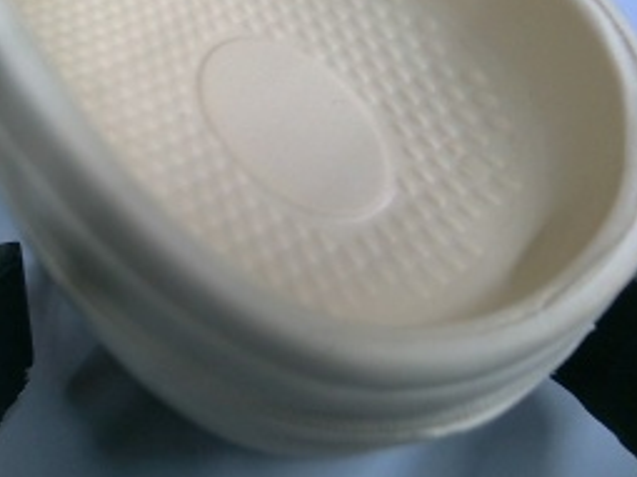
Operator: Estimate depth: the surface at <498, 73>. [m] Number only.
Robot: 0.106
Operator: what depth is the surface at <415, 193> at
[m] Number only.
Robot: 0.099
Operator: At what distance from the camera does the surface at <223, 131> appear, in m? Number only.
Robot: 0.098
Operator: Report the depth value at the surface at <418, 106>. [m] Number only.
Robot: 0.106
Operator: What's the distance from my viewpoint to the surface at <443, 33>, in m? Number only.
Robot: 0.111
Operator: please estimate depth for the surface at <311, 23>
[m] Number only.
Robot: 0.115
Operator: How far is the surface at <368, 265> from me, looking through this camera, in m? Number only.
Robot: 0.091
